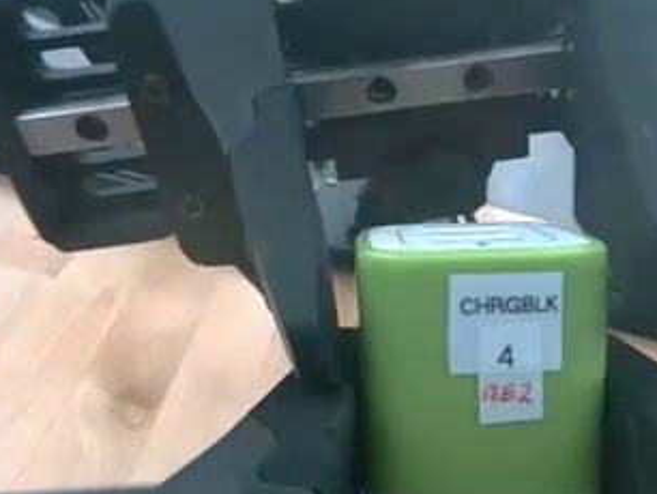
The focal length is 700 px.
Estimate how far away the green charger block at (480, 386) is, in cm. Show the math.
Actual size ≈ 3.1 cm
Endpoints: (363, 386), (602, 386)
Size in pixels = 602 − 363 = 239 px
Distance = focal length × actual size ÷ size in pixels = 700 × 3.1 ÷ 239 = 9.1 cm
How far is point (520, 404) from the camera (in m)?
0.09
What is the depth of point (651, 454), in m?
0.08
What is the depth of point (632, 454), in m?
0.09
